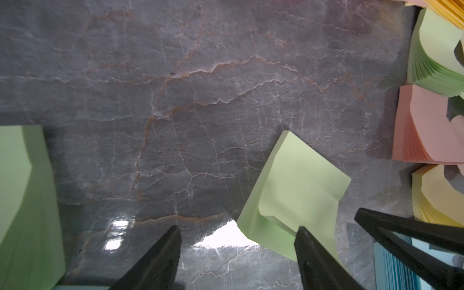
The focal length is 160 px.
lateral gap to the green page at [300, 186] (inches): 2.0 right
the green page at [300, 186] distance along gripper axis (inches): 1.4
